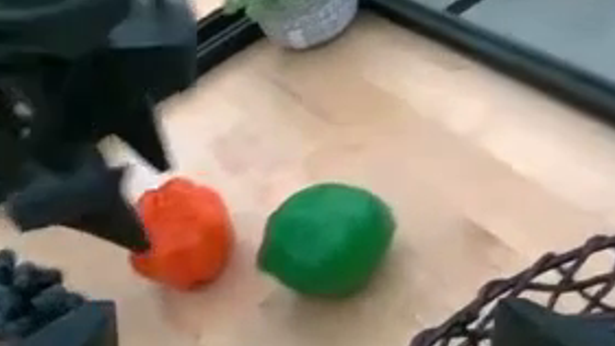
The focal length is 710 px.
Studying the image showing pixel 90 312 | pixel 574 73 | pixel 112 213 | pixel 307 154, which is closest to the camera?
pixel 90 312

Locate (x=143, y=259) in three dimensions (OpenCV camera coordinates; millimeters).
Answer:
(-112, 59, 469)

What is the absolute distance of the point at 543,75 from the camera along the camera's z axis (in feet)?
1.714

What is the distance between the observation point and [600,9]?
1.998 meters

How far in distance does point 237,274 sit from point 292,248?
0.283 feet

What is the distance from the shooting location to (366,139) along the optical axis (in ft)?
1.822

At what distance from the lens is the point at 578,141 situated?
481 millimetres

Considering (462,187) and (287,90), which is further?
(287,90)

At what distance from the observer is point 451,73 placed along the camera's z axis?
0.580 meters

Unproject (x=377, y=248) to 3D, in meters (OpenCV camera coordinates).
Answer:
(0.040, 0.045, 0.426)

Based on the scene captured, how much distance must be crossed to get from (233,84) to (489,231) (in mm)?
322

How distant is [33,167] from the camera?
1.205ft

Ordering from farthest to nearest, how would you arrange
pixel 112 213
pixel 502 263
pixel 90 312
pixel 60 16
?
pixel 502 263 → pixel 112 213 → pixel 60 16 → pixel 90 312

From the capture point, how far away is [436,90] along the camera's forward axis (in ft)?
1.871

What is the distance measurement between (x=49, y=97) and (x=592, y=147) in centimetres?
33.7

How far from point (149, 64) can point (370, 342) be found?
203 mm

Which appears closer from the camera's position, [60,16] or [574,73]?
[60,16]

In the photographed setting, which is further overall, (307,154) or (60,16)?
(307,154)

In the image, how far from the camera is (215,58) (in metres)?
0.718

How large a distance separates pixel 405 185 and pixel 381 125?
72mm

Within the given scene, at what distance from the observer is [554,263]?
282mm

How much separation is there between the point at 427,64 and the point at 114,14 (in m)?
0.347

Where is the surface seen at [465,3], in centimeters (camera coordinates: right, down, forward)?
(47.2, -51.4, 224.1)
